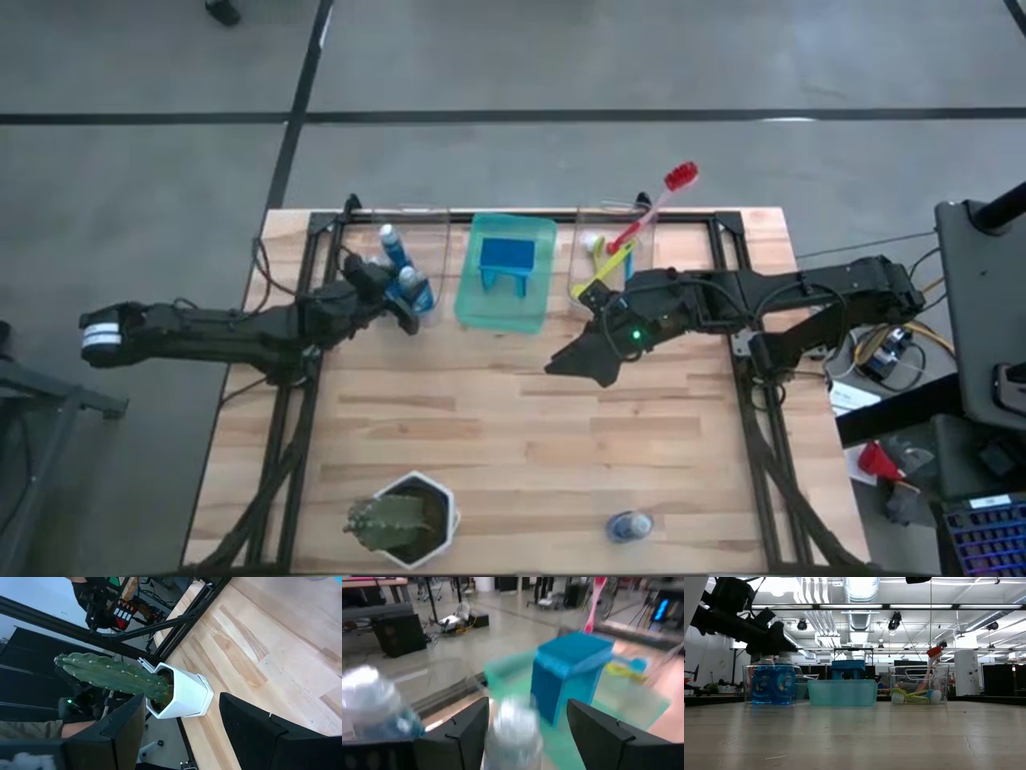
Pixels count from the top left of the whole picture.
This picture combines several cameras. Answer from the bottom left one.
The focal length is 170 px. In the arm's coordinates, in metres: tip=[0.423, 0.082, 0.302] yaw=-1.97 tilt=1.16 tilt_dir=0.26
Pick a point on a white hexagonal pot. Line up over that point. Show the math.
White hexagonal pot: at (184, 695)
Going straight down, the gripper lands at: (337, 733)
Offset right in the image ≈ -0.219 m
Offset up in the image ≈ 0.097 m
Image right, in the arm's axes = (cos(yaw), sin(yaw)) = (cos(-1.97), sin(-1.97)) = (-0.389, -0.921)
Image up, in the arm's axes = (-sin(yaw), cos(yaw)) = (0.921, -0.389)
Move = offset right × image right + offset up × image up = -0.219 × (-0.389, -0.921) + 0.097 × (0.921, -0.389) = (0.175, 0.164) m
Goal = tip + move = (0.423, 0.082) + (0.175, 0.164) = (0.598, 0.246) m
Distance to move = √(0.175² + 0.164²) = 0.240 m
Lined up to begin with (within 0.02 m)? 0.240 ≥ 0.02, so no
